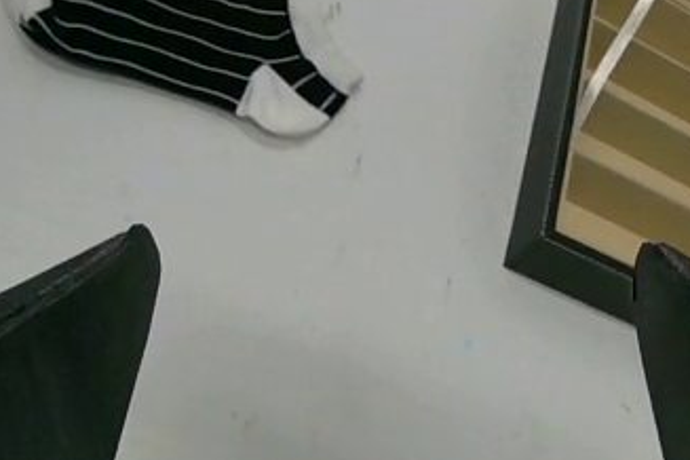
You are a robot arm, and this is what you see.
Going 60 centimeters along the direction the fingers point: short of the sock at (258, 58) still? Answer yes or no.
no
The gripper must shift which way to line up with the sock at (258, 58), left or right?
left
